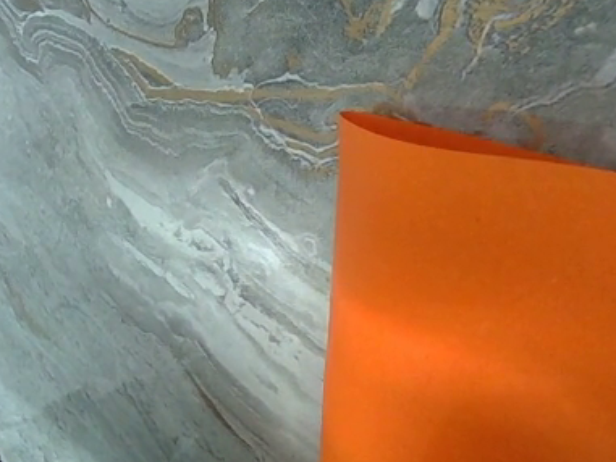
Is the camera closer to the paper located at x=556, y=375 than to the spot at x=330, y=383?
Yes
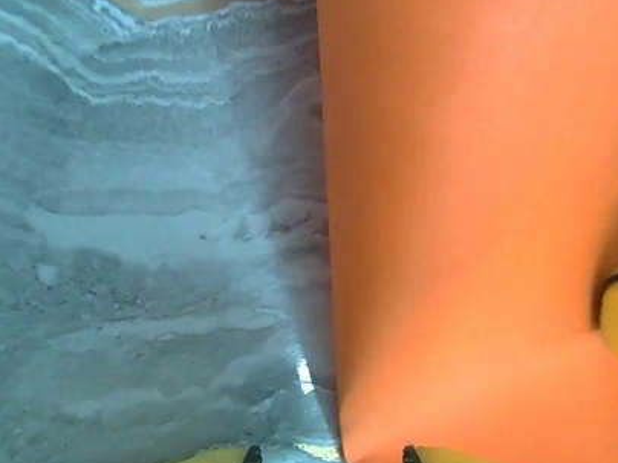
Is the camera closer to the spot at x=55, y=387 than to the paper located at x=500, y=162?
Yes
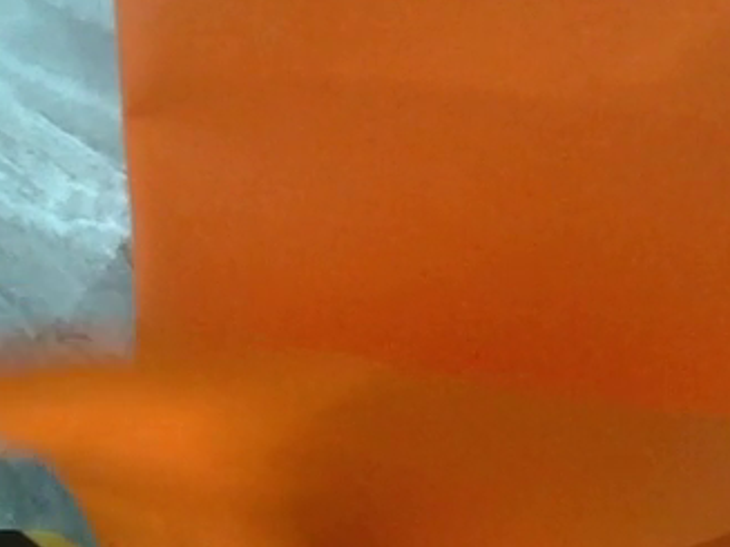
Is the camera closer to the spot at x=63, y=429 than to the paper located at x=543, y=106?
No
